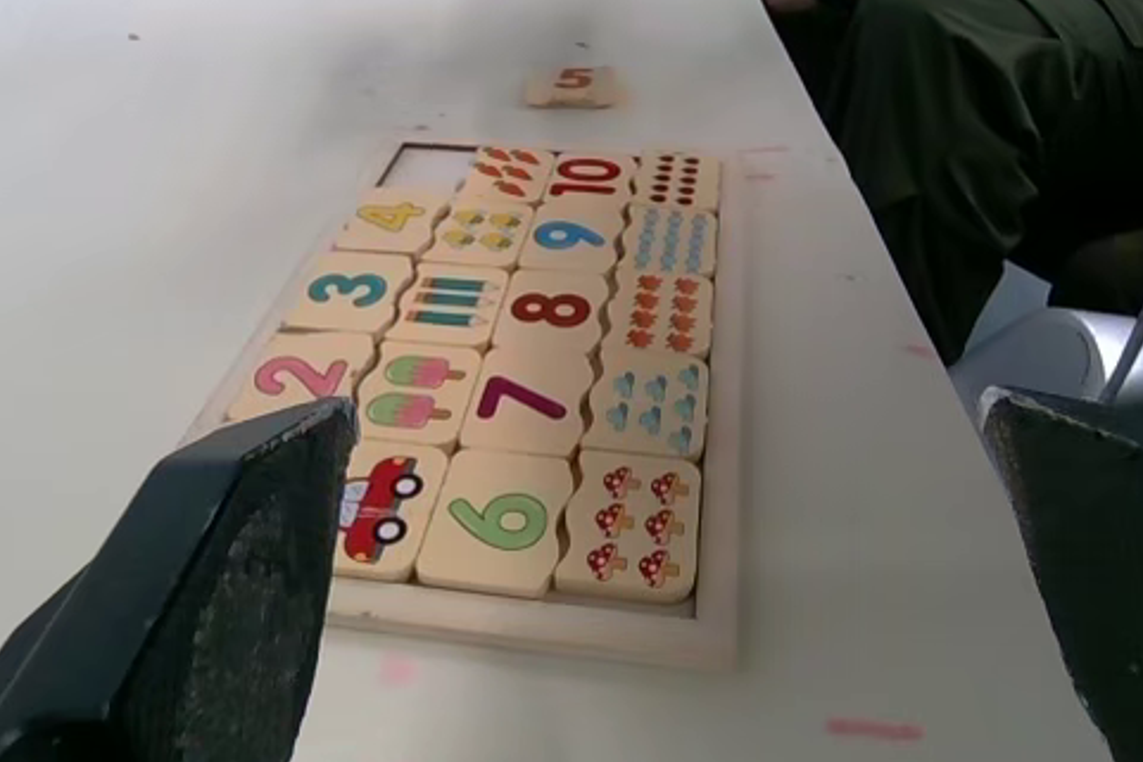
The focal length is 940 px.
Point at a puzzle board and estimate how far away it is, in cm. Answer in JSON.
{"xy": [533, 340], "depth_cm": 24.7}
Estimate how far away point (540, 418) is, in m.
0.225
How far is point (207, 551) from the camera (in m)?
0.065
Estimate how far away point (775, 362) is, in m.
0.250
